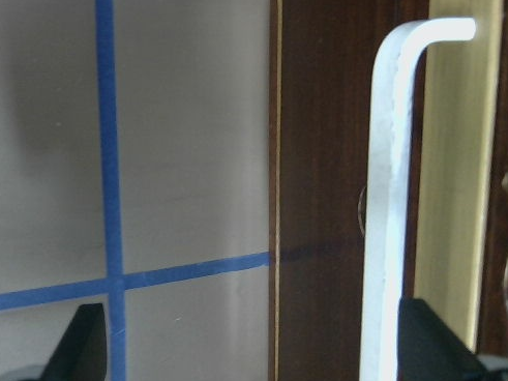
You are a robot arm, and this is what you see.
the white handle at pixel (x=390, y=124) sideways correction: right: 4.7 cm
